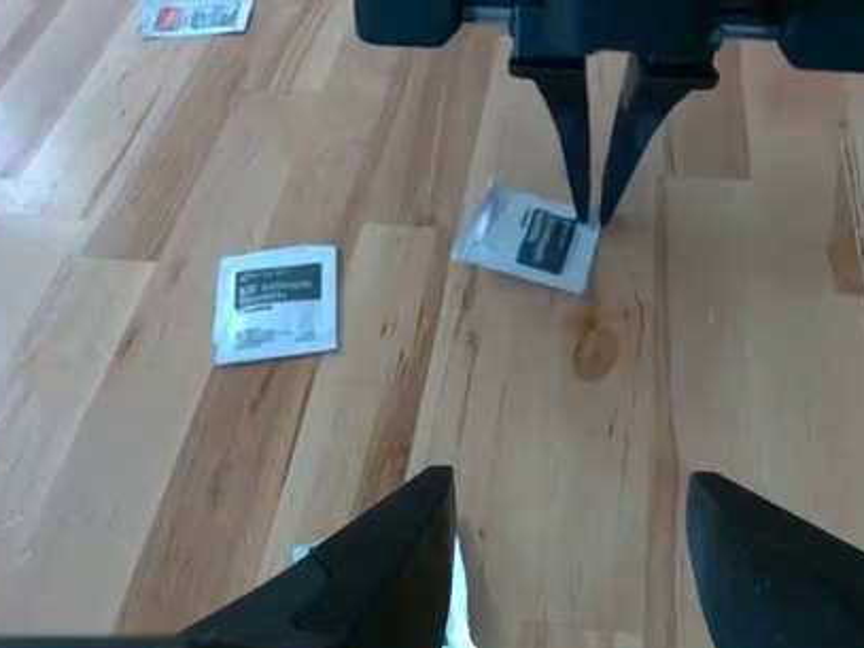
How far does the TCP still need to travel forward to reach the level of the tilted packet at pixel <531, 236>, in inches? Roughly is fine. 8in
